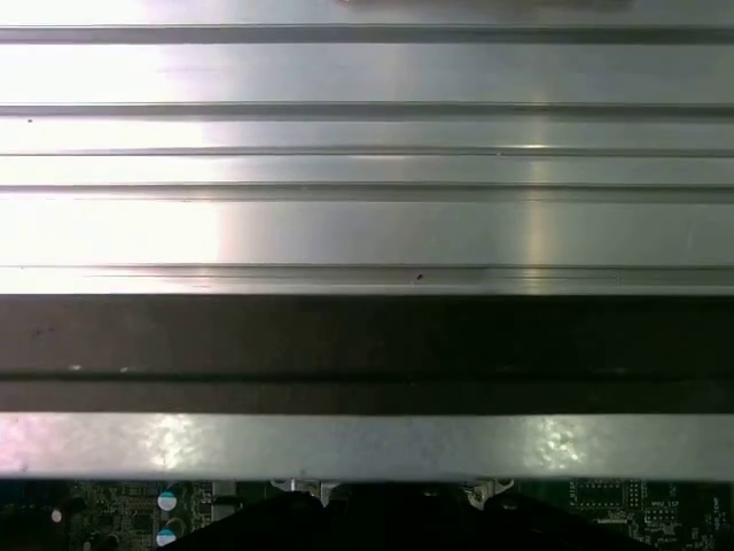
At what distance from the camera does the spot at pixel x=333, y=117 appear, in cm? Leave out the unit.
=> 21.9
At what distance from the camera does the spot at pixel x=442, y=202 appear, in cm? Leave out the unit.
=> 22.2
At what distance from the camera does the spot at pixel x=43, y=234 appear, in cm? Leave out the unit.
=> 21.8
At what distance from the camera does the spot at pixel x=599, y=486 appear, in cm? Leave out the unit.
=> 19.1
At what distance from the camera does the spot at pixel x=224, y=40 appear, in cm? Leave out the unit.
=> 22.0
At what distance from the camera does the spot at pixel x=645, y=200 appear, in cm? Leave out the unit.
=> 21.7
